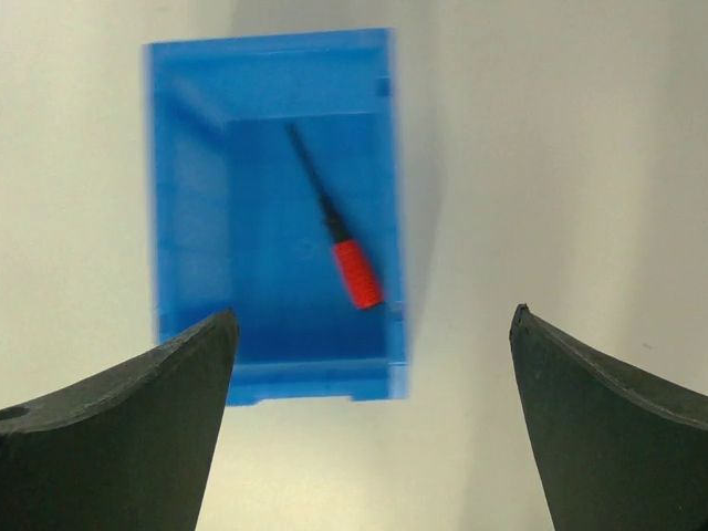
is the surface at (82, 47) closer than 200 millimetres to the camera no
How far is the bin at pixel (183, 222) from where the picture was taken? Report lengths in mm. approx. 317 millimetres
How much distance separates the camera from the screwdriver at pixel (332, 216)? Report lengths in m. approx. 0.394 metres
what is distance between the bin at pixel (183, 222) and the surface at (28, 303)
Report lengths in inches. approx. 7.9 inches
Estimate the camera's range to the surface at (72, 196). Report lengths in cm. approx. 41.3 centimetres
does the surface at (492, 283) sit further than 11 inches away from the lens yes
